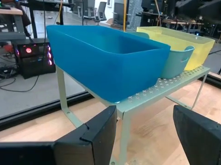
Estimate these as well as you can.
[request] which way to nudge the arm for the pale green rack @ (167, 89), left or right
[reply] right
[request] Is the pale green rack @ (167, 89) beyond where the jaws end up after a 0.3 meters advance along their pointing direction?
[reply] no
